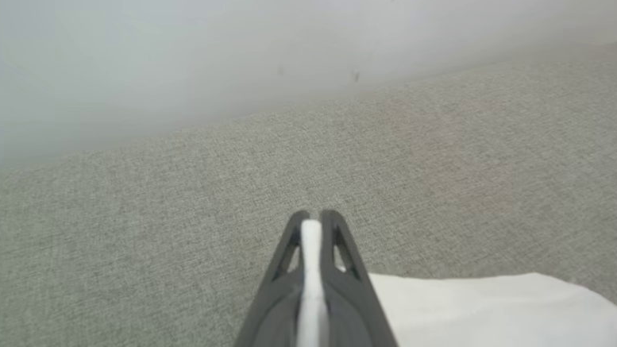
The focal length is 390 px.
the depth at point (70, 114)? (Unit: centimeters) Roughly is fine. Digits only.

29

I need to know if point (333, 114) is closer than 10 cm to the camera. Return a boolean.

false

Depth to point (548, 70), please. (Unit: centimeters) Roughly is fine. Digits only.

28

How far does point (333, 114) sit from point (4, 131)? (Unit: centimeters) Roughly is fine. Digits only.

25

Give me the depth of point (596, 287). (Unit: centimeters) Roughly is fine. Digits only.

14

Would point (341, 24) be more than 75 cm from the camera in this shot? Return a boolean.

false

